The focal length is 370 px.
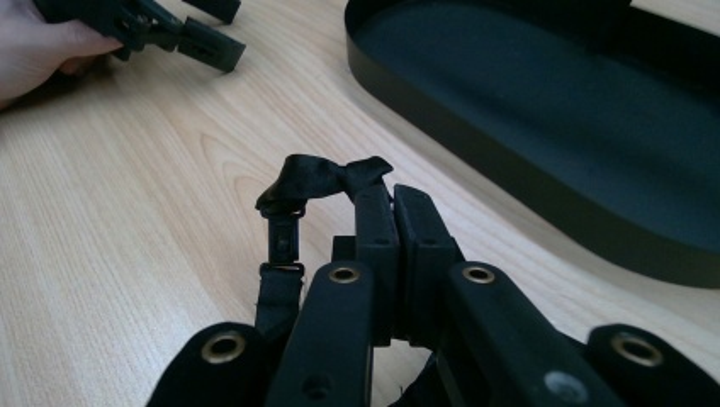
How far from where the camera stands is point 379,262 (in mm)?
80

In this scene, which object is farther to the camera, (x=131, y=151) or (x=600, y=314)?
(x=131, y=151)

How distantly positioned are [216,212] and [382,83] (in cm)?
12.3

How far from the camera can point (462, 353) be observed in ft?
0.222

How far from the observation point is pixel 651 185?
0.624 feet

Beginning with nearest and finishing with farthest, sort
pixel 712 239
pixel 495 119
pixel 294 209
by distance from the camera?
pixel 294 209 < pixel 712 239 < pixel 495 119

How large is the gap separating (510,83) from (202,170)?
0.201m

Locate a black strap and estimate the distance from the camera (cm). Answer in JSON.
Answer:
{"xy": [325, 180], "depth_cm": 11.8}

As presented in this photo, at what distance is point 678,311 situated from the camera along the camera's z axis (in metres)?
0.156

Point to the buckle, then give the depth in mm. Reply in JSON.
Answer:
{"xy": [282, 238], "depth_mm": 131}

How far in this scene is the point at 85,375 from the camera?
15.3 cm

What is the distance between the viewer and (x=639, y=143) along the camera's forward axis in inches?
8.14

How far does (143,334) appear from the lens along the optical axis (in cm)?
16.2

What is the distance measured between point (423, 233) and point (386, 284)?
1.4cm

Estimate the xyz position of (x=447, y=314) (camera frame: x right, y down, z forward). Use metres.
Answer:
(0.018, 0.022, 0.074)

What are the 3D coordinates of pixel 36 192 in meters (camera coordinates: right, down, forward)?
(-0.187, -0.006, 0.212)

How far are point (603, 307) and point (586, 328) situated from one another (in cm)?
1.3

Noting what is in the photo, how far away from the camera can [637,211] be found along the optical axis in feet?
0.597

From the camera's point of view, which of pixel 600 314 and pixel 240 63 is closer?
pixel 600 314
